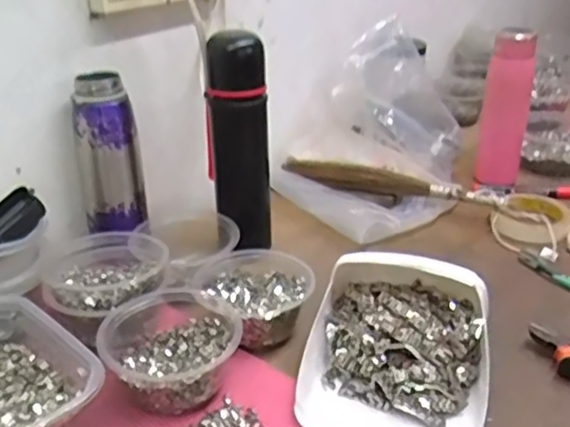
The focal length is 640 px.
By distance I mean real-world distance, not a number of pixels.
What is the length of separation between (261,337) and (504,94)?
555 mm

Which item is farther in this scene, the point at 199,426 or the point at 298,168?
the point at 298,168

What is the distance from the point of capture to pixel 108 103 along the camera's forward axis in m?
0.673

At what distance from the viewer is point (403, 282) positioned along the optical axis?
622 mm

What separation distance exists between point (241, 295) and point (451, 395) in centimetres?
22.3

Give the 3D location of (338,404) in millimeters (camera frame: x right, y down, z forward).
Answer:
(45, 161, 540)

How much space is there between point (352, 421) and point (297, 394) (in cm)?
5.0

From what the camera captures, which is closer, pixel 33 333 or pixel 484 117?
pixel 33 333

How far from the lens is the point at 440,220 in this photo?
0.834 metres

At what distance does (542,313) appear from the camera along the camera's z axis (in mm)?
647

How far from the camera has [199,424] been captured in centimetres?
51.3

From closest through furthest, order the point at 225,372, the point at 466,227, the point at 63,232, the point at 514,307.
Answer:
the point at 225,372 < the point at 514,307 < the point at 63,232 < the point at 466,227

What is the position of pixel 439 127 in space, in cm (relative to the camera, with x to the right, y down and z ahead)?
(24.4, -13.7, 100.9)

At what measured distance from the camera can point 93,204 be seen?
0.712 metres

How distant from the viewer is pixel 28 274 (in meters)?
0.588

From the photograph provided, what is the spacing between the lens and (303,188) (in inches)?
33.90

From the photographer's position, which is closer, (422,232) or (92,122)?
(92,122)

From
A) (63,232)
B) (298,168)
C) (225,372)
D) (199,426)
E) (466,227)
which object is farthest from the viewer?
(298,168)

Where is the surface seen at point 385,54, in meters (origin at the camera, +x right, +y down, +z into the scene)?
(0.155, -0.246, 0.988)

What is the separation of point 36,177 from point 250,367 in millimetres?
315

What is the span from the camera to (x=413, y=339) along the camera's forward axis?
1.815ft

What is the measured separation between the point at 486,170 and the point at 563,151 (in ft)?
0.391

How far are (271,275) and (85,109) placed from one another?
0.258 metres
